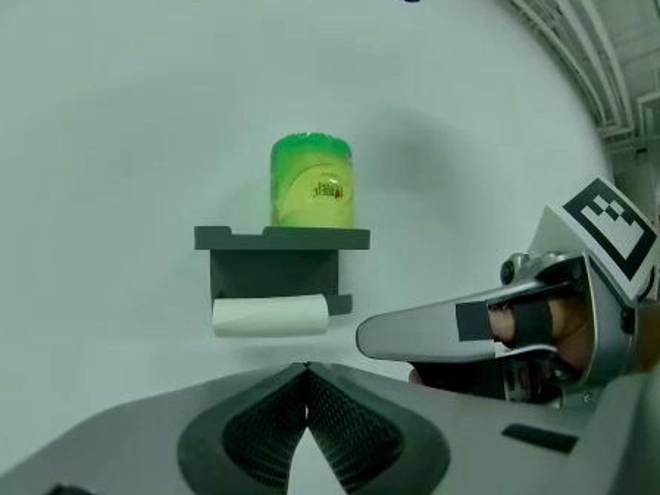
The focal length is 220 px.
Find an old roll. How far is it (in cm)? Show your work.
Pixel: (269, 313)
Opposite edges: (212, 319), (328, 315)
Apparent span = √((328 − 212)² + (319 − 315)²) = 116 px
Real span ≈ 10.2 cm
Depth = focal length × real span / apparent span = 220 × 10.2 / 116 = 19.3 cm
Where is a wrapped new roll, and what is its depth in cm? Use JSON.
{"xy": [310, 182], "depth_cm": 19.9}
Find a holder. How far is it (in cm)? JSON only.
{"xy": [278, 260], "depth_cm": 28.2}
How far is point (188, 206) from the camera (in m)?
0.251
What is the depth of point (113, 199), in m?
0.224
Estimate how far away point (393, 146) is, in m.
0.321
